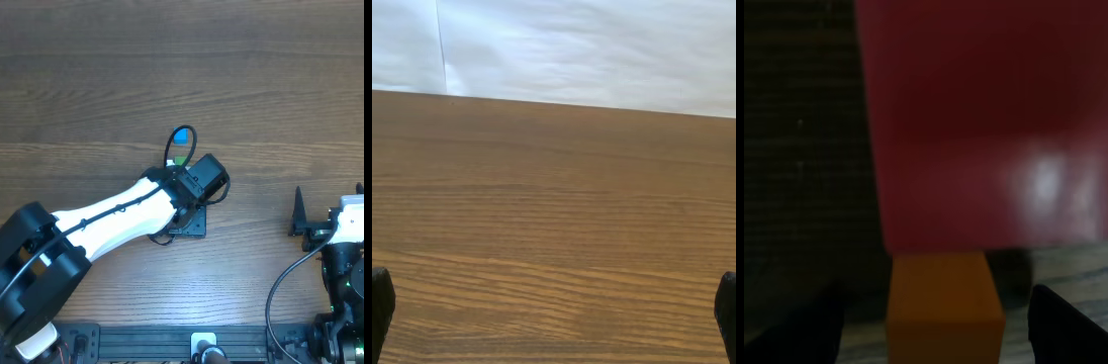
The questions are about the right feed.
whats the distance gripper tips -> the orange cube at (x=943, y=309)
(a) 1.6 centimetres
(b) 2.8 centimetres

b

